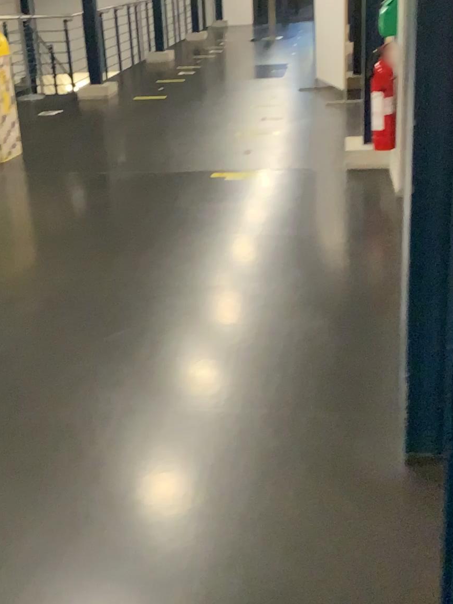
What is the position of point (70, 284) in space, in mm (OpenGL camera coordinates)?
(-756, 87, -4041)

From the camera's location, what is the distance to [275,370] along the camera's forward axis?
10.3ft

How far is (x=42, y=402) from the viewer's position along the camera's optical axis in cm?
298

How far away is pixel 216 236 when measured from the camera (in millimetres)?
4591

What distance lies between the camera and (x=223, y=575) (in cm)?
212

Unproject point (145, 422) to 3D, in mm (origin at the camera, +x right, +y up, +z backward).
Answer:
(-273, -400, -2832)

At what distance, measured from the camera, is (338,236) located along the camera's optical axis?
4.52m

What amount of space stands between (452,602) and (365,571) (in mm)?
775

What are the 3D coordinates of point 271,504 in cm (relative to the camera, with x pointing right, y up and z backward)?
(12, -56, -238)

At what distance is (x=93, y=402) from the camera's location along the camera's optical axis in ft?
9.73

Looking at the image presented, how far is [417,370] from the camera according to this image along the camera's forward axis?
2420 mm

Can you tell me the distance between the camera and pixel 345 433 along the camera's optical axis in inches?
106

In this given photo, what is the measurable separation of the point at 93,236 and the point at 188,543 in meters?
2.71

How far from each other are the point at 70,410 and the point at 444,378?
1.28 metres

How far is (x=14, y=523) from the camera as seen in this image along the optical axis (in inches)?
92.2
